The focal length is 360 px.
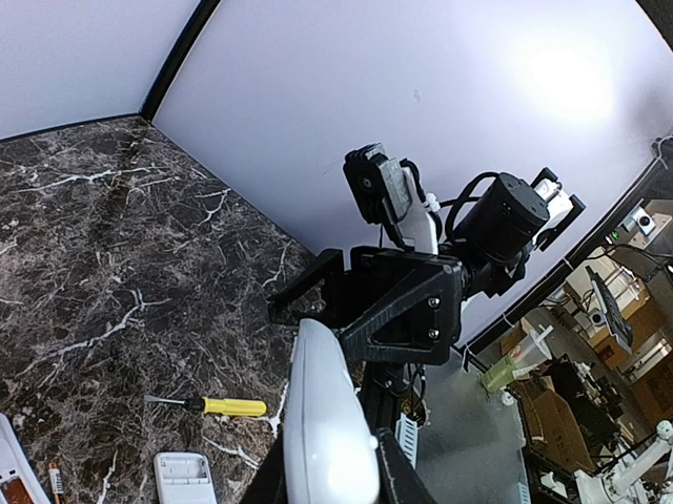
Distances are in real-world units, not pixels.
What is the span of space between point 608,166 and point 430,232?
2.202 feet

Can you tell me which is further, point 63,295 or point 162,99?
point 162,99

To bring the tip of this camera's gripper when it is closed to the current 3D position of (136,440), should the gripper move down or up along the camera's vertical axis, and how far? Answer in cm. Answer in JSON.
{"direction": "down", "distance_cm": 12.8}

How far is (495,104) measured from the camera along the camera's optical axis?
2.077 ft

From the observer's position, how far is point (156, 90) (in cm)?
75.3

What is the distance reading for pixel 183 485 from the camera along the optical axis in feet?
0.87

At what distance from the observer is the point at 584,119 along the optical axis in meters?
0.59

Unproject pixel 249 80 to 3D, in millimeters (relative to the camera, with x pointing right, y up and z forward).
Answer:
(-173, 385, 727)

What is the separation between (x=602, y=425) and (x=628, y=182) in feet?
10.94

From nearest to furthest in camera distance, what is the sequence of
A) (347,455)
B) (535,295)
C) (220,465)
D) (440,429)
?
(347,455), (220,465), (440,429), (535,295)

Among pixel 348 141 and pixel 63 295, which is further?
pixel 348 141

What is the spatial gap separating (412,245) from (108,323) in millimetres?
337

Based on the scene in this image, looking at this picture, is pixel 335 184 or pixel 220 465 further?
pixel 335 184

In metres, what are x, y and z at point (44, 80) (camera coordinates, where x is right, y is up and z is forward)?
(-0.476, 0.291, 0.427)

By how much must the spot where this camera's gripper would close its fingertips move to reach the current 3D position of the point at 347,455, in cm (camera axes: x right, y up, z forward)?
(0.1, 1.5, -3.0)

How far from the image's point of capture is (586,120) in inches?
23.23

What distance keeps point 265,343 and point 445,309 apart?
13.42 inches

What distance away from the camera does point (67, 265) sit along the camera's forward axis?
14.31 inches

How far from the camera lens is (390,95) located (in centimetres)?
67.7

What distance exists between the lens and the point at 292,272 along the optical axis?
674mm

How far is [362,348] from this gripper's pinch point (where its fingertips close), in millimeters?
102

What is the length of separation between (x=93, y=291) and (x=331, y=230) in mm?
544

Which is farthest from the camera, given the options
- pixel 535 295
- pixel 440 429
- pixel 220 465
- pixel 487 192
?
pixel 535 295

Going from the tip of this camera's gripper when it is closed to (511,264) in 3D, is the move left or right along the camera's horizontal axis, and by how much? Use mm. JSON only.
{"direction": "right", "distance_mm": 180}

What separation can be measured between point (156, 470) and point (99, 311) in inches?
7.58

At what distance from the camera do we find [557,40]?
54.6cm

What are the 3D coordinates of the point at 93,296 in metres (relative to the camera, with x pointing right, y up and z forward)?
(-0.277, -0.051, 0.362)
